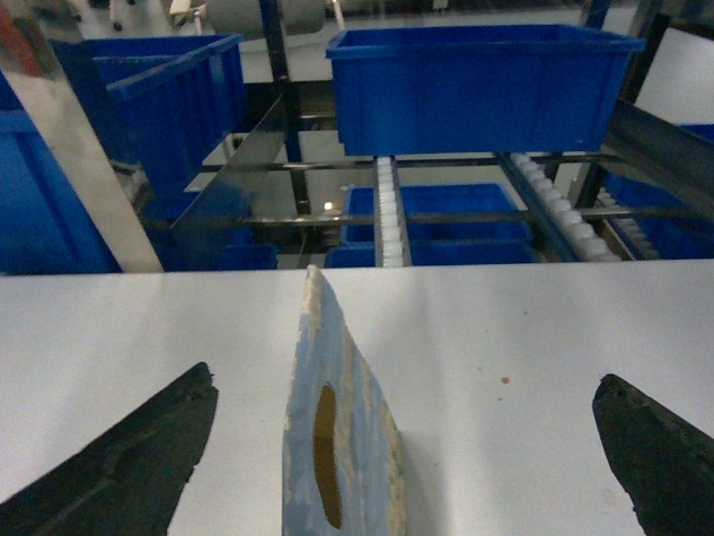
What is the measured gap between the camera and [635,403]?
87 mm

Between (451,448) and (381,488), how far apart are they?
93mm

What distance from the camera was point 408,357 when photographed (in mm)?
322

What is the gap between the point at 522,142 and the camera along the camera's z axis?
0.749 metres

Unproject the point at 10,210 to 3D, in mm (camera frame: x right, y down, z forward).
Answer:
(-331, -55, 440)

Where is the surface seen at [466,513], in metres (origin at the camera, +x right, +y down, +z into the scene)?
(0.061, 0.136, 0.246)

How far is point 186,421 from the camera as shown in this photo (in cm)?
8.6

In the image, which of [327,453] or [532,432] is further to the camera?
[532,432]

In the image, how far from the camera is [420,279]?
0.376 meters

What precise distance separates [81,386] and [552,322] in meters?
0.346

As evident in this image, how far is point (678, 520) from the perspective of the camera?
2.99 inches

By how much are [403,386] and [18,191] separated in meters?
0.397

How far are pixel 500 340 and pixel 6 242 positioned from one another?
482mm

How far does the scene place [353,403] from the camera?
0.175 m

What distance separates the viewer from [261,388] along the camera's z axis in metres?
0.312

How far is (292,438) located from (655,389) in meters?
0.276

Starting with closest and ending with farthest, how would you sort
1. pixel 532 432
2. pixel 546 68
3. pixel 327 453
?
1. pixel 327 453
2. pixel 532 432
3. pixel 546 68

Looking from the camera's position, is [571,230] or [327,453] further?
[571,230]

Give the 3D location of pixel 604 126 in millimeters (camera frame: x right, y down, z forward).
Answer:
(401, -229, 730)

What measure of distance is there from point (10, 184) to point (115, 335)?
0.648 feet

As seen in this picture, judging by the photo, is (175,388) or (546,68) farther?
(546,68)

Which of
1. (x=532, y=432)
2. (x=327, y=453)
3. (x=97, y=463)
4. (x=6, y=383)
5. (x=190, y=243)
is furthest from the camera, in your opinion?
(x=190, y=243)

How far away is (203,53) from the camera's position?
74.8 cm
